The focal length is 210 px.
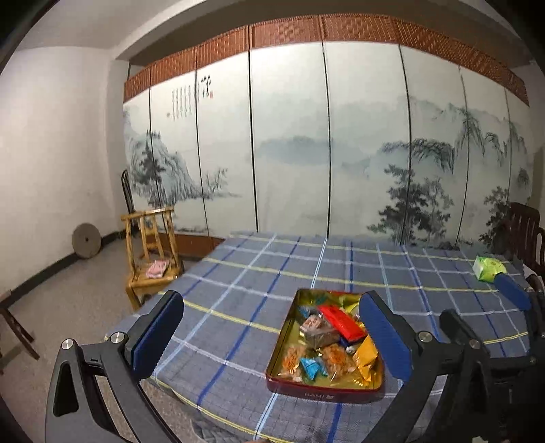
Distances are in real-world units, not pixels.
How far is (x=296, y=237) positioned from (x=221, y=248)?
0.983 ft

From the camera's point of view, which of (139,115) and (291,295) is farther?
(139,115)

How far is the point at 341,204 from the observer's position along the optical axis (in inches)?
48.88

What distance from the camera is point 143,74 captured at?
129.9 centimetres

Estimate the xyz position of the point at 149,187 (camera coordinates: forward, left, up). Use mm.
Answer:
(1741, 1164, 423)

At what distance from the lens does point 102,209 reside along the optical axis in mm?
2246

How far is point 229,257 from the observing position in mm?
711

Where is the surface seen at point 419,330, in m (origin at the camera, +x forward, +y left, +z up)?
(0.338, -0.325, -0.215)

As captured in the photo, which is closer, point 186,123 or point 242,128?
point 242,128

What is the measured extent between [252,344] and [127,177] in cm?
310.0

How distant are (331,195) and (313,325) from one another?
1.00 m

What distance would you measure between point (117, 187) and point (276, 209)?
8.239 ft

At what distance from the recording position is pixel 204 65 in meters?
1.18

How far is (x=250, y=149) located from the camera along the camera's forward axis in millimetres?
1315

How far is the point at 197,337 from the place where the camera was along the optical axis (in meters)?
0.38

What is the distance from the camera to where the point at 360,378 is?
26.7 centimetres

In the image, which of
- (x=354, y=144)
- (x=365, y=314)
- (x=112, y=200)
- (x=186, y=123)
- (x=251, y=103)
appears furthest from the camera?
(x=112, y=200)

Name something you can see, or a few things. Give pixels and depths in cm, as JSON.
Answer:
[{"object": "snack tin", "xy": [320, 388], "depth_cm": 22.7}]
